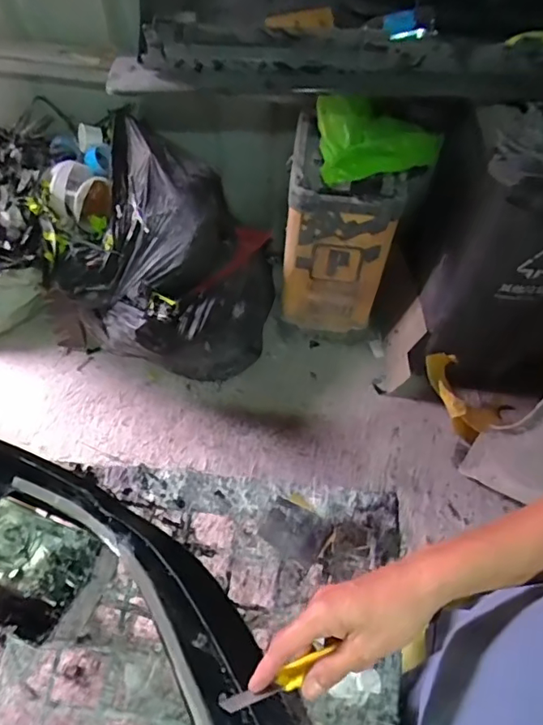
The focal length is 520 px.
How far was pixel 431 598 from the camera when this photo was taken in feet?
1.276

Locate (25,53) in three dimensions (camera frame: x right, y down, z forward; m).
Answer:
(-0.658, -0.825, 1.398)

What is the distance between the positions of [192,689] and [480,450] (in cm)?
125.5

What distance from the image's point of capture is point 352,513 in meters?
0.616

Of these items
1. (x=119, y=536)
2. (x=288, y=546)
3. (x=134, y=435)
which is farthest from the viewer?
(x=134, y=435)

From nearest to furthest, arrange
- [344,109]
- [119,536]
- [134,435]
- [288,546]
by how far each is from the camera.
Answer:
[119,536], [288,546], [344,109], [134,435]

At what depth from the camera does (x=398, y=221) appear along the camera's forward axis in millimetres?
1384

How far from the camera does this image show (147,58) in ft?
3.209

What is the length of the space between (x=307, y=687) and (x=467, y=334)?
1283 mm

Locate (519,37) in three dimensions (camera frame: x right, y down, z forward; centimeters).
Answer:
(43.0, -56.3, 90.6)

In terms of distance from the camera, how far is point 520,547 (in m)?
0.390

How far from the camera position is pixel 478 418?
160.2cm

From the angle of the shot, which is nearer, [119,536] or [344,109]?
[119,536]

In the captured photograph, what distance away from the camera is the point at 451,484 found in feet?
5.126

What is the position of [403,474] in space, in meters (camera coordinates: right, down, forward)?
(0.396, 0.335, 1.572)

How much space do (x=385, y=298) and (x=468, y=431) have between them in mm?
499

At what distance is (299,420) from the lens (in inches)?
64.84

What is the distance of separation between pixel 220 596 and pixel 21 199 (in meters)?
1.303

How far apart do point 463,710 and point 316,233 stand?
1228mm

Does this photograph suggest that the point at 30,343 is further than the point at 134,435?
Yes

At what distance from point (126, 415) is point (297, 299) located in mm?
649

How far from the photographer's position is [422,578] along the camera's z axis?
395mm

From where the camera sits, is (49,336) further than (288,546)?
Yes
